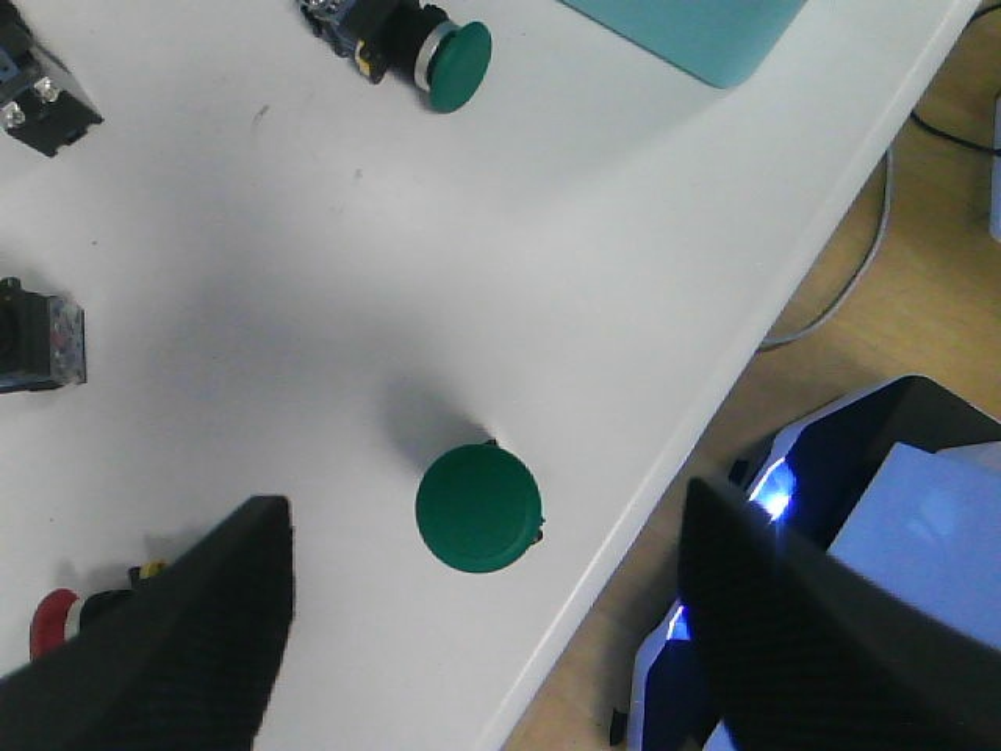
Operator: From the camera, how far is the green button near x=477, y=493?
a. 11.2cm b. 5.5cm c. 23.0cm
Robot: c
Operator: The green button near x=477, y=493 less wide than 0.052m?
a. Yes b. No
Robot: a
